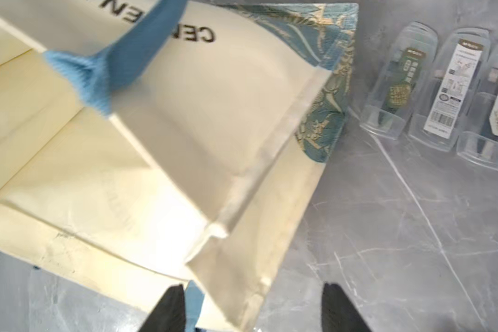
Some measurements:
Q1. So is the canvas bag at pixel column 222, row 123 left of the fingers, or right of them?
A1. left

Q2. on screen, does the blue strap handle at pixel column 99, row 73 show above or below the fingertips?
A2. above

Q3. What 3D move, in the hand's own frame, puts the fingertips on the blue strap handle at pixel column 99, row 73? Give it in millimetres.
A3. 60 millimetres left, 49 millimetres up, 60 millimetres forward

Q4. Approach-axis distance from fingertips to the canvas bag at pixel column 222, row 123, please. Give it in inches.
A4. ~3.2 inches

